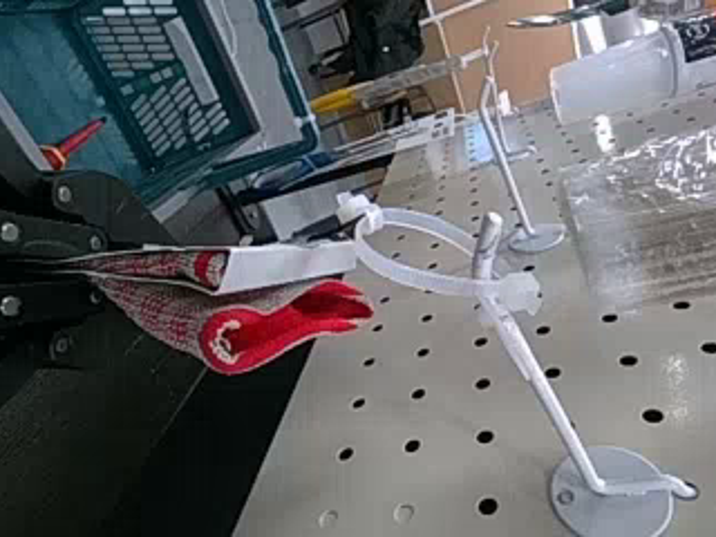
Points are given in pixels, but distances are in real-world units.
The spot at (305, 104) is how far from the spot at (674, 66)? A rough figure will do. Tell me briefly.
It comes to 245 millimetres.
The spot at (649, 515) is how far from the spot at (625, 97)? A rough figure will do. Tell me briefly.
It comes to 190 millimetres.
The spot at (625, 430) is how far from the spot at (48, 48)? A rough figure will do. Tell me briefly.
It comes to 591 millimetres.
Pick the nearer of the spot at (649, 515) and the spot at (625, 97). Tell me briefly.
The spot at (649, 515) is the nearer one.
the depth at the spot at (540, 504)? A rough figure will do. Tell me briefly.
It's roughly 160 millimetres from the lens.
